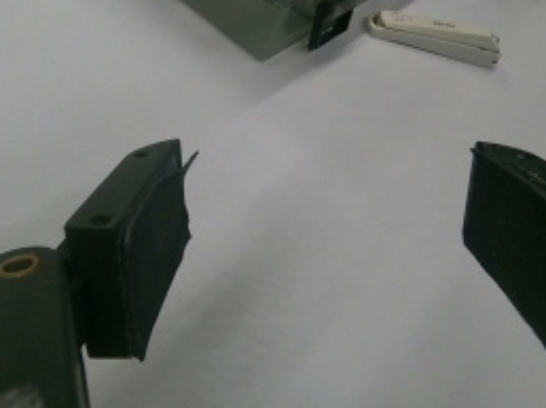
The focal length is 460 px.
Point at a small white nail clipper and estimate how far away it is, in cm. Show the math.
Position in the image: (464, 43)
Edges: (373, 16), (497, 51)
Apparent span = √((497 − 373)² + (51 − 16)²) = 129 px
Physical span ≈ 6.8 cm
Distance = focal length × physical span ÷ apparent span = 460 × 6.8 ÷ 129 = 24.2 cm
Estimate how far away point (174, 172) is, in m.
0.094
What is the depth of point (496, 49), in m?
0.240
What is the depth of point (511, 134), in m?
0.221
